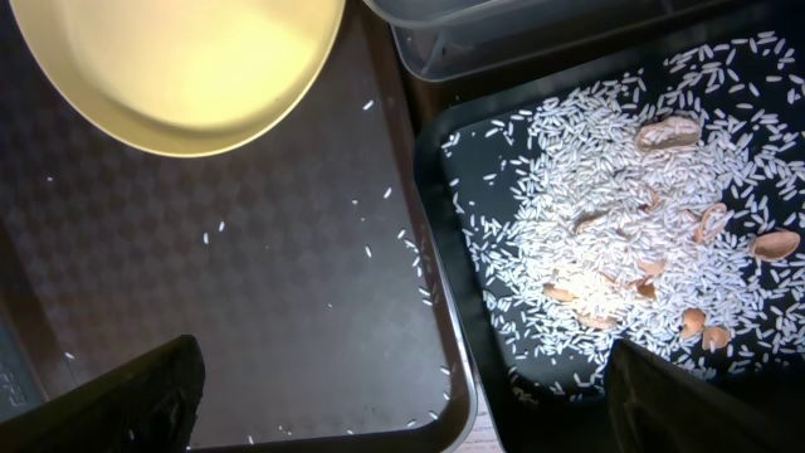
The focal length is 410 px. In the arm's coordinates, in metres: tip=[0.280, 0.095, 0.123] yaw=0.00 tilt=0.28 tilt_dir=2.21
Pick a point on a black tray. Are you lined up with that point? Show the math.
Black tray: pixel (544, 428)
Going straight down, the gripper lands at: (437, 248)
Gap right in the image ≈ 0.061 m
Gap up in the image ≈ -0.106 m
Image right, in the arm's axes = (cos(yaw), sin(yaw)) = (cos(0.00), sin(0.00)) = (1.000, 0.000)
Image up, in the arm's axes = (-sin(yaw), cos(yaw)) = (0.000, 1.000)
Move = gap right × image right + gap up × image up = 0.061 × (1.000, 0.000) + (-0.106) × (0.000, 1.000) = (0.061, -0.106) m
New position = tip + move = (0.280, 0.095) + (0.061, -0.106) = (0.341, -0.011) m
Length of the move = √(0.061² + (-0.106)²) = 0.122 m
Lined up (within 0.02 m)? 0.122 ≥ 0.02, so no
